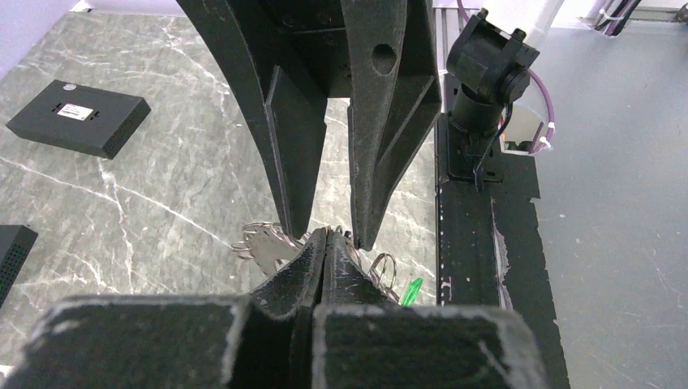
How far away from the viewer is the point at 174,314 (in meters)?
0.033

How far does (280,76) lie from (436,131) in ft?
1.254

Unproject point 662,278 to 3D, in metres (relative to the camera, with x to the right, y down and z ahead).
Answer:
(0.345, 0.088, 0.374)

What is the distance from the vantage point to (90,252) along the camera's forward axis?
406mm

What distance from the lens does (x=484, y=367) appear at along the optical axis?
3.0 cm

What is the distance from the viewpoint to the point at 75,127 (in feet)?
1.572

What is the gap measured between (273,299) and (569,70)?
2.117ft

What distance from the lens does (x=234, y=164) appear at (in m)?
0.470

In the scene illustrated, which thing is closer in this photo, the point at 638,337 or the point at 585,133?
the point at 638,337

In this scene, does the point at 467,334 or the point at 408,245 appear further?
the point at 408,245

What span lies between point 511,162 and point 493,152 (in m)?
0.026

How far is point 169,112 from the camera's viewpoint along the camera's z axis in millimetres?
524

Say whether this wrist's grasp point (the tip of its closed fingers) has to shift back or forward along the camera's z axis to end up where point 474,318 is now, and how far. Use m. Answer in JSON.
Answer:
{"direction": "back", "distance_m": 0.116}

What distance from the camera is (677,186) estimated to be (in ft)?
1.428

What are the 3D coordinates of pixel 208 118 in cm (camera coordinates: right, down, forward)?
(-19.9, -11.5, 51.5)

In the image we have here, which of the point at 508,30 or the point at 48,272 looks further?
the point at 48,272

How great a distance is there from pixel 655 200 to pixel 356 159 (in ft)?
1.569

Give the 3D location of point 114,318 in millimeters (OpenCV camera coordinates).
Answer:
(-22, 12, 33)

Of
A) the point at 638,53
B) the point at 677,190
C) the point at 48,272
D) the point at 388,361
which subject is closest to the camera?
the point at 388,361

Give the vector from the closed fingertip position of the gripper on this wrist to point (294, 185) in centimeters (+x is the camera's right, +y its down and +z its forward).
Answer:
(-1.6, -2.2, 0.8)

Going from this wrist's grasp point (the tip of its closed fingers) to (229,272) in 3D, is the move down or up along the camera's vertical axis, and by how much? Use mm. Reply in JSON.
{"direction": "down", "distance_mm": 67}

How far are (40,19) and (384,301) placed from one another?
86.2 cm

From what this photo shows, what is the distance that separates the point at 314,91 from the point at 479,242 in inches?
11.94

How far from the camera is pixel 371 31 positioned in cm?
10.8

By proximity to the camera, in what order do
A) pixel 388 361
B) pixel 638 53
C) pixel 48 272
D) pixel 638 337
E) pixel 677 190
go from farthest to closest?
pixel 638 53
pixel 677 190
pixel 48 272
pixel 638 337
pixel 388 361

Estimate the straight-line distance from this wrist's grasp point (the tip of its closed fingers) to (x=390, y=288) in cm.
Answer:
24.1

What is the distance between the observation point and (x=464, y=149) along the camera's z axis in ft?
1.500
